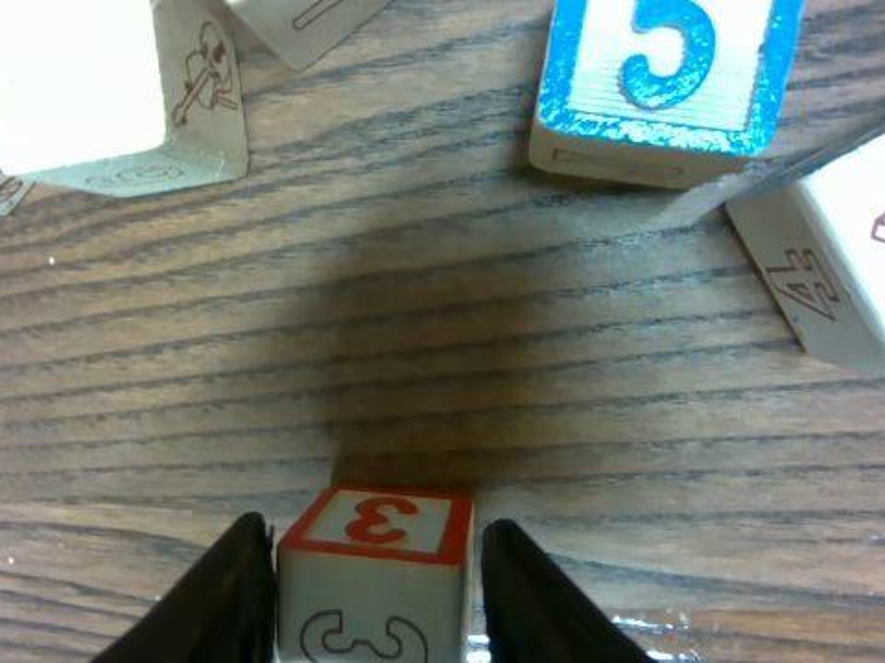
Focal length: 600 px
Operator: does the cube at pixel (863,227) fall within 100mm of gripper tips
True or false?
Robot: true
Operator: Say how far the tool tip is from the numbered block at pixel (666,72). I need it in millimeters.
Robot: 79mm
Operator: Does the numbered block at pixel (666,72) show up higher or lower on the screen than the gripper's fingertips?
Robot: higher
